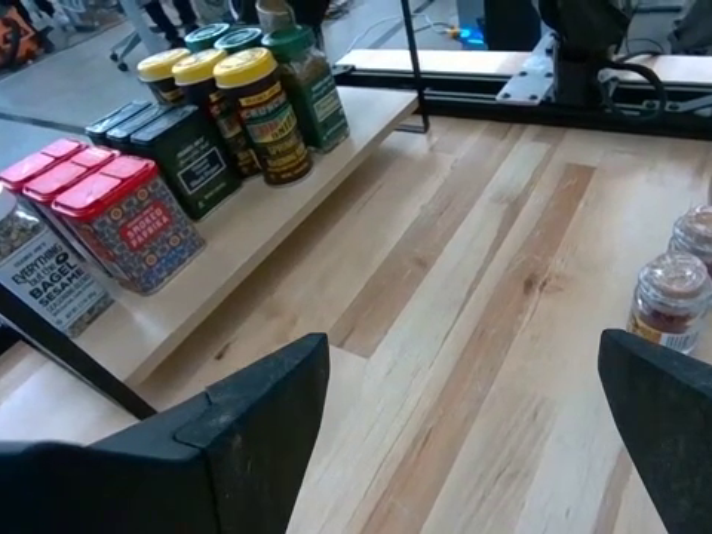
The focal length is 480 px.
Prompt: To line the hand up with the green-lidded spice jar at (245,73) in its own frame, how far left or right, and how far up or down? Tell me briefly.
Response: Go 143 millimeters left and 73 millimeters up.

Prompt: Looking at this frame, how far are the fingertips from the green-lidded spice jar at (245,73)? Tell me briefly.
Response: The gap is 343 millimeters.

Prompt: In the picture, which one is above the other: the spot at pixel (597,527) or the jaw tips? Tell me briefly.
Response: The jaw tips appear above the spot at pixel (597,527) in the picture.

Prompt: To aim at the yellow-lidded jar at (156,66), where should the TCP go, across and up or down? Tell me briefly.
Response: Move the gripper 238 millimeters left and 82 millimeters up.

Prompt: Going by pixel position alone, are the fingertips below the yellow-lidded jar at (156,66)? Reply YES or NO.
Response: YES.

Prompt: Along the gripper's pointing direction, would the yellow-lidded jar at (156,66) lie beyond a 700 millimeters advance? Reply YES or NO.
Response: NO

